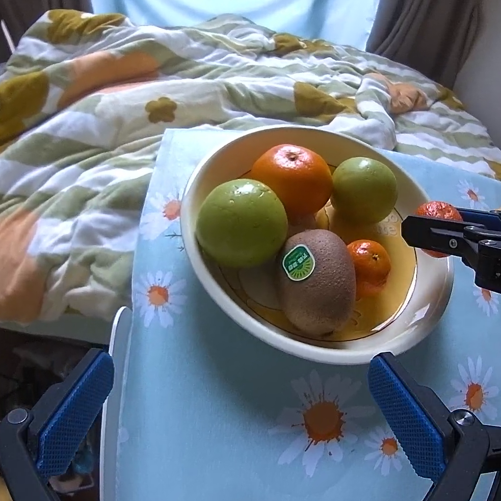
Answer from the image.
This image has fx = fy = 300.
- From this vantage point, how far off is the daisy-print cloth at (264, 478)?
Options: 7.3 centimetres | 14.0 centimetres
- 14.0 centimetres
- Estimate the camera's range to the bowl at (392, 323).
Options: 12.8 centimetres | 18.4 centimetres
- 18.4 centimetres
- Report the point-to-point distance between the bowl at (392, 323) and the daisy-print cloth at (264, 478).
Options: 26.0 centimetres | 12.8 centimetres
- 12.8 centimetres
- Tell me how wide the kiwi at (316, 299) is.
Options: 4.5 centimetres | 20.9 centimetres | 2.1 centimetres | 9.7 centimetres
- 4.5 centimetres
